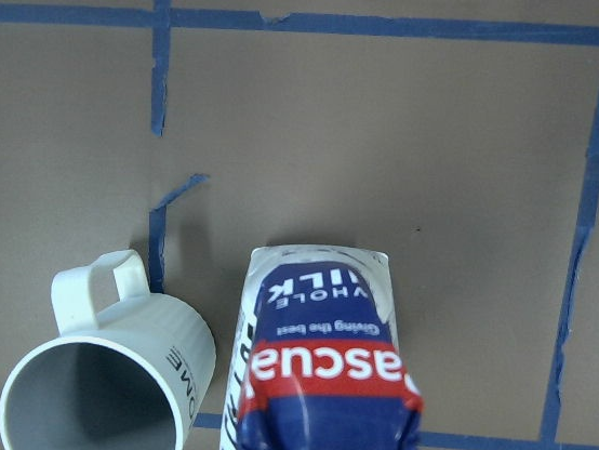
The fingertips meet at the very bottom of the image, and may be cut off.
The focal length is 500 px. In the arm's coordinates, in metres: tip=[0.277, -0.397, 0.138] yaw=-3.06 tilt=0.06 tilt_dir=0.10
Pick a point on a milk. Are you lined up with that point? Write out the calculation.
Milk: at (322, 367)
Where the gripper would land: (311, 440)
Gap right in the image ≈ 0.003 m
Gap up in the image ≈ 0.028 m
Image right, in the arm's axes = (cos(yaw), sin(yaw)) = (cos(-3.06), sin(-3.06)) = (-0.997, -0.082)
Image up, in the arm's axes = (-sin(yaw), cos(yaw)) = (0.082, -0.997)
Move = gap right * image right + gap up * image up = 0.003 * (-0.997, -0.082) + 0.028 * (0.082, -0.997) = (-0.001, -0.028) m
Target = tip + move = (0.277, -0.397) + (-0.001, -0.028) = (0.276, -0.425) m
Distance to move = sqrt((-0.001)^2 + (-0.028)^2) = 0.028 m
Lined up (within 0.02 m)? 0.028 >= 0.02, so no
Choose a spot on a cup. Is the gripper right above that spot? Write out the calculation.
Cup: at (104, 418)
Where the gripper would land: (311, 440)
Gap right in the image ≈ -0.117 m
Gap up in the image ≈ -0.043 m (as if seen from straight overhead; perspective puts the point's pixel above the landing spot)
Image right, in the arm's axes = (cos(yaw), sin(yaw)) = (cos(-3.06), sin(-3.06)) = (-0.997, -0.082)
Image up, in the arm's axes = (-sin(yaw), cos(yaw)) = (0.082, -0.997)
Move = gap right * image right + gap up * image up = -0.117 * (-0.997, -0.082) + (-0.043) * (0.082, -0.997) = (0.113, 0.052) m
Target = tip + move = (0.277, -0.397) + (0.113, 0.052) = (0.390, -0.345) m
Distance to move = sqrt(0.113^2 + 0.052^2) = 0.124 m
Lined up (within 0.02 m)? 0.124 >= 0.02, so no
